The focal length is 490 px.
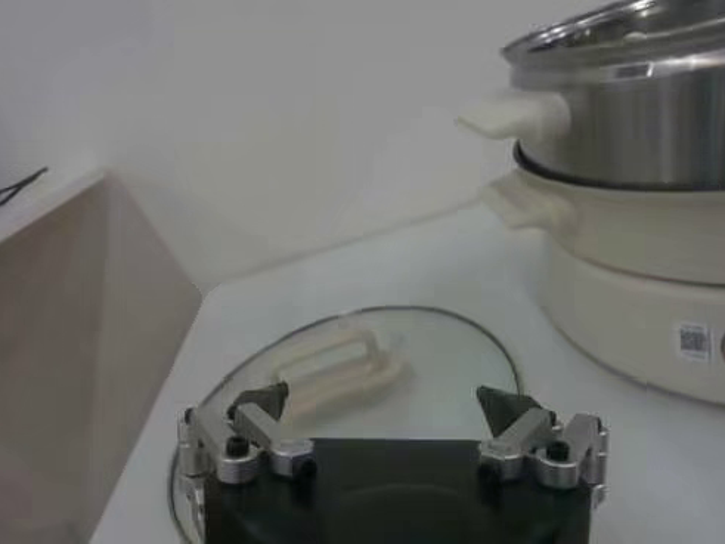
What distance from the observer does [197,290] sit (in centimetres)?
71.1

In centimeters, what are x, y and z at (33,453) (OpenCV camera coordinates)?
(-56.2, 30.8, 82.3)

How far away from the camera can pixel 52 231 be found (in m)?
0.661

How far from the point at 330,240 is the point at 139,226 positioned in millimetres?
262

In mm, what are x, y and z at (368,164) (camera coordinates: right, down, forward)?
(8, -142, 646)

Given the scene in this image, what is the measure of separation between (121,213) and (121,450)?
43.2 cm

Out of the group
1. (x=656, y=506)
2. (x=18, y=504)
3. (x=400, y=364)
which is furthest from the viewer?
(x=18, y=504)

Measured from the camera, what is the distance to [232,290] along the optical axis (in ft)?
2.178

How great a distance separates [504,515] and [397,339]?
1.058 feet

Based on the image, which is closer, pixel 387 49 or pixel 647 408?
pixel 647 408

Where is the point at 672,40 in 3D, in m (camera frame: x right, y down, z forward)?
(0.135, -0.100, 0.209)

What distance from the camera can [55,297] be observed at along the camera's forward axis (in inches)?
27.69

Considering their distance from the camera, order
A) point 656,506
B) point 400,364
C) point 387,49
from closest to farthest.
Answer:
point 656,506
point 400,364
point 387,49

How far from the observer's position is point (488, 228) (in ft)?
1.971

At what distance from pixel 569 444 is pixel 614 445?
17.1cm

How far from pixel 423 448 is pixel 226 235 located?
0.570 m

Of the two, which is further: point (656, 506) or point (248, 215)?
point (248, 215)

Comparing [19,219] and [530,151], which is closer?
[530,151]

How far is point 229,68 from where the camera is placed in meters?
0.587

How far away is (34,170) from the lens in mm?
627

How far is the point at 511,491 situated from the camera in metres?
0.138

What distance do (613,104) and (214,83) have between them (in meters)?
0.490

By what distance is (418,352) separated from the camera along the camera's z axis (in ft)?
1.395
